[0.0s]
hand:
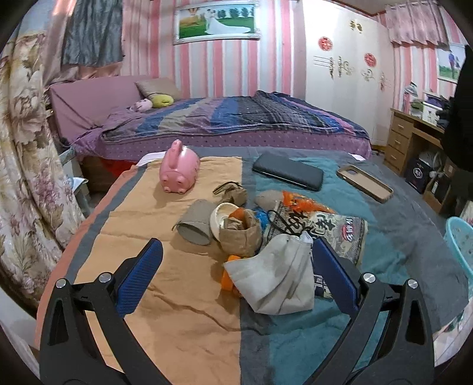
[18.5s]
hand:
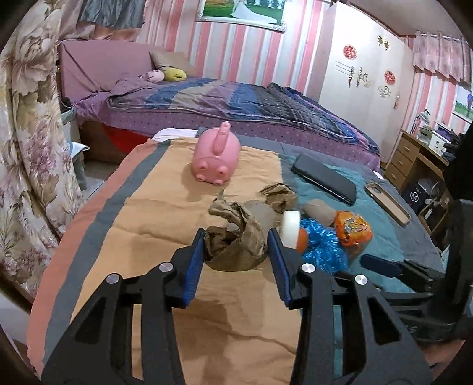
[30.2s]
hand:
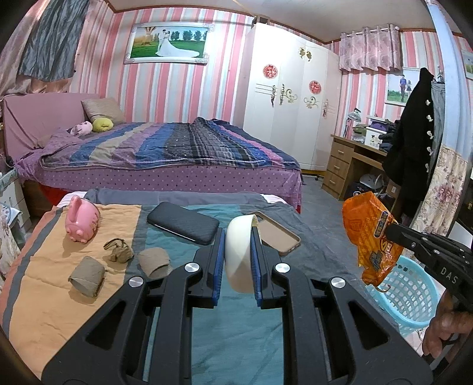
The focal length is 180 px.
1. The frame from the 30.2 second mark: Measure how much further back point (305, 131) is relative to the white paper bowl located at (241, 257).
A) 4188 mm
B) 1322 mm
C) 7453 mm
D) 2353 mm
D
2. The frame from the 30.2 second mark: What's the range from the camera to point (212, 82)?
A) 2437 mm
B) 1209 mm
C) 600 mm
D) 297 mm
A
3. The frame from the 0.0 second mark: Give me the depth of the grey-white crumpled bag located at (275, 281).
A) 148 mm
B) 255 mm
A
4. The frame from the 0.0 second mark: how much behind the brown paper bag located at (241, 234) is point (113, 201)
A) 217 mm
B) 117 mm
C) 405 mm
B
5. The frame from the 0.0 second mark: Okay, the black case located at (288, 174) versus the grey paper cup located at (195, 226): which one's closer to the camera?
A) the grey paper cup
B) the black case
A
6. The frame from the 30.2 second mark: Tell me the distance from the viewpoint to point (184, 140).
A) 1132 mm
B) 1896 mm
A
